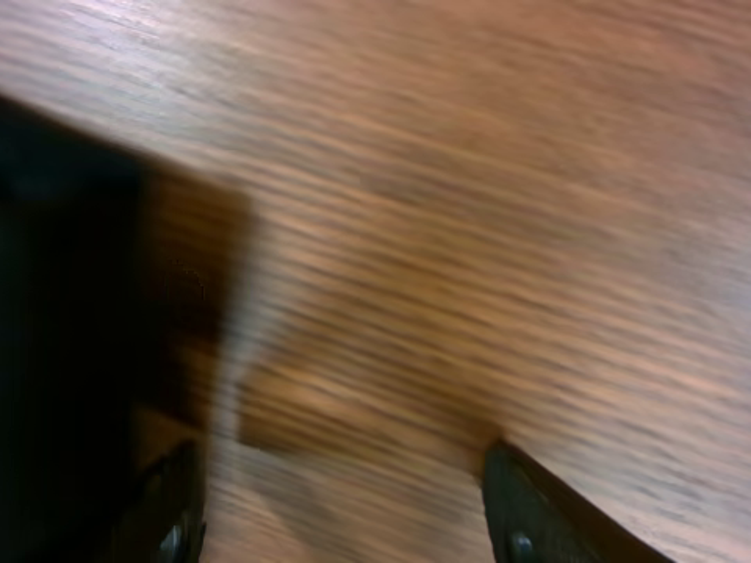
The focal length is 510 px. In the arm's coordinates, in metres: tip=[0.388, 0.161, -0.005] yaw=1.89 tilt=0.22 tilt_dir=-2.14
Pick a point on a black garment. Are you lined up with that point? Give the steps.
Black garment: pixel (3, 326)
Where the gripper would land: (359, 445)
Error right in the image ≈ -0.074 m
Error up in the image ≈ 0.021 m
Image right, in the arm's axes = (cos(yaw), sin(yaw)) = (cos(1.89), sin(1.89)) = (-0.314, 0.949)
Image up, in the arm's axes = (-sin(yaw), cos(yaw)) = (-0.949, -0.314)
Move = error right × image right + error up × image up = -0.074 × (-0.314, 0.949) + 0.021 × (-0.949, -0.314) = (0.003, -0.077) m
New position = tip + move = (0.388, 0.161) + (0.003, -0.077) = (0.391, 0.084) m
Length of the move = √(0.003² + (-0.077)²) = 0.077 m
Lined up (within 0.02 m)? 0.077 ≥ 0.02, so no
